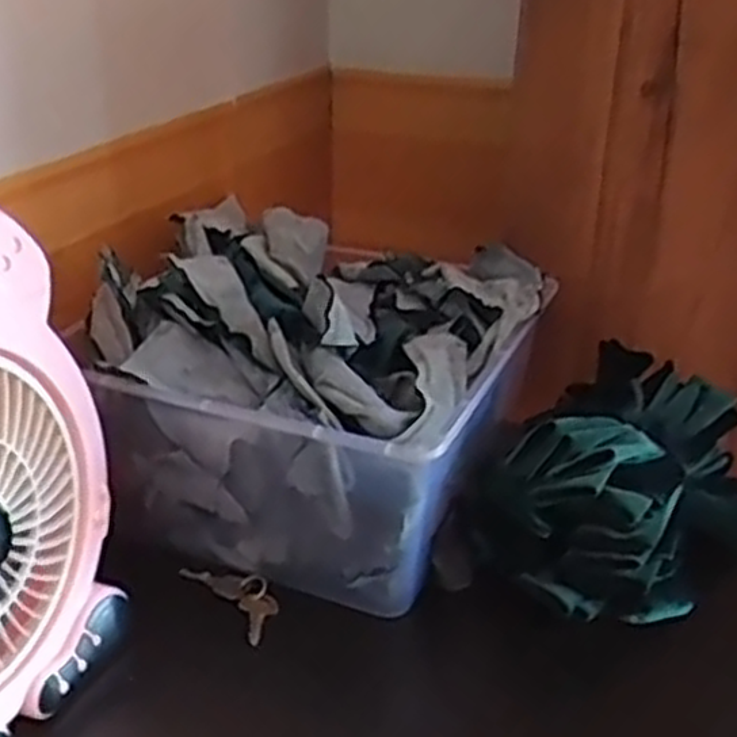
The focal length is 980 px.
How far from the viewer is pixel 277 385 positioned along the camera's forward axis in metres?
0.639

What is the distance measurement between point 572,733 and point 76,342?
408 millimetres

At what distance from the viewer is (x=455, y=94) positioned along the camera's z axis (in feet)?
3.136

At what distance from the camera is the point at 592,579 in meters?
0.637

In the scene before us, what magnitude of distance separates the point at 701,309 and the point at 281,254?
0.325 metres

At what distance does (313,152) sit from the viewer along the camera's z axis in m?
1.013

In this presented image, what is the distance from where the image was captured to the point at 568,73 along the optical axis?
0.742 meters

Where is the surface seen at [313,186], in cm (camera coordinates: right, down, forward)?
(-5.8, -19.2, 103.3)

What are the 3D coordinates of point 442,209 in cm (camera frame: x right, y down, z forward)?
(8.2, -17.9, 110.8)

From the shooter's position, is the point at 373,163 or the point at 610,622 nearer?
the point at 610,622

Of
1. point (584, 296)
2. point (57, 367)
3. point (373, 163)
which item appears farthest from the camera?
point (373, 163)

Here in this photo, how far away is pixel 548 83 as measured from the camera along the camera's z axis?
756 millimetres

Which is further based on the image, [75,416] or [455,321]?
[455,321]

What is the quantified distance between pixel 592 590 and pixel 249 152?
0.505 meters

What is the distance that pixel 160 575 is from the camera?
65.5 centimetres

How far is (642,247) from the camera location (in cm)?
76.2

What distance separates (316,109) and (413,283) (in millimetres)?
358

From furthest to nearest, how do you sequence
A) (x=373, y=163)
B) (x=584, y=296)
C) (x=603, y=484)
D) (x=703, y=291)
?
1. (x=373, y=163)
2. (x=584, y=296)
3. (x=703, y=291)
4. (x=603, y=484)

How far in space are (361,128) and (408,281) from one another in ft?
1.360

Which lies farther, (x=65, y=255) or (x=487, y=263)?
(x=487, y=263)

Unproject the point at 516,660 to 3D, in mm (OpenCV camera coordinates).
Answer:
(93, 184, 622)

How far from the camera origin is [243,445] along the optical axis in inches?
24.05

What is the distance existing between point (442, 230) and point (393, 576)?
598 millimetres
